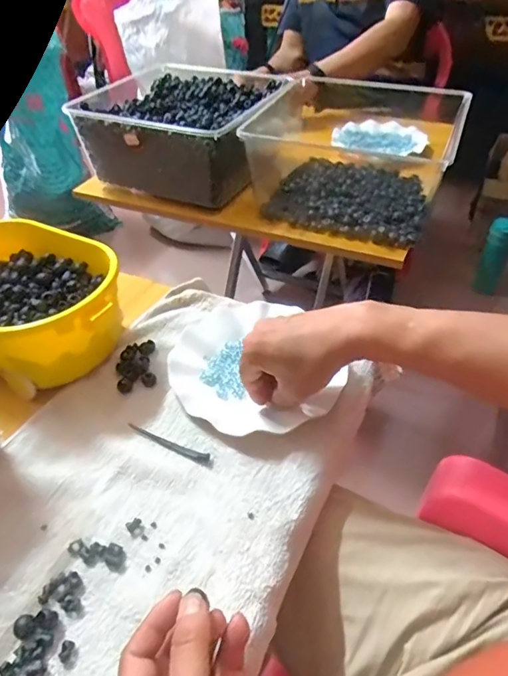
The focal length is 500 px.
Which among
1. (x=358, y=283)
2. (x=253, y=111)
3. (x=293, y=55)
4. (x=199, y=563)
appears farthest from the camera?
(x=293, y=55)

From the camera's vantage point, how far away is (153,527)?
1.361 ft

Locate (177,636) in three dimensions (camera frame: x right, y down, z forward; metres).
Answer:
(-0.044, 0.171, 0.285)

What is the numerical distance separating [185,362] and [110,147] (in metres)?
0.479

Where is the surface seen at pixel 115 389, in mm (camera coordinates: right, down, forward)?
(-146, 54, 523)

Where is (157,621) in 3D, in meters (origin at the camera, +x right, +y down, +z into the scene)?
(-0.060, 0.176, 0.309)

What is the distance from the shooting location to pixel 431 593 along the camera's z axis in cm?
40.8

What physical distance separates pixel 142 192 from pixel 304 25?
33.05 inches

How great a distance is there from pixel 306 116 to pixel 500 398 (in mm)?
907

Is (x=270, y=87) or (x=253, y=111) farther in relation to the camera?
(x=270, y=87)

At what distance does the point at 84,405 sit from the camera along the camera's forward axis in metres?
0.508

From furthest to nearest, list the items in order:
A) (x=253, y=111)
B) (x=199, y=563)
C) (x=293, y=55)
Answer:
(x=293, y=55) → (x=253, y=111) → (x=199, y=563)

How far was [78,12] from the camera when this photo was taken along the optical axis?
186.1cm

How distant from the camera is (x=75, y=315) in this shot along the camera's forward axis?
18.54 inches

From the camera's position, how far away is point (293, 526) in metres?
0.414

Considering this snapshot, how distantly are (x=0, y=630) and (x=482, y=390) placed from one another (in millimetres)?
411

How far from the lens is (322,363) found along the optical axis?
0.427m

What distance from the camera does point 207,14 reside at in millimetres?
1343

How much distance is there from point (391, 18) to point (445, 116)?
0.838ft

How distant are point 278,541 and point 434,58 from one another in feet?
4.866

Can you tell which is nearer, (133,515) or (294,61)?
(133,515)

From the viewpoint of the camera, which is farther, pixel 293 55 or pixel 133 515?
pixel 293 55

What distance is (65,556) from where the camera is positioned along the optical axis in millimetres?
396
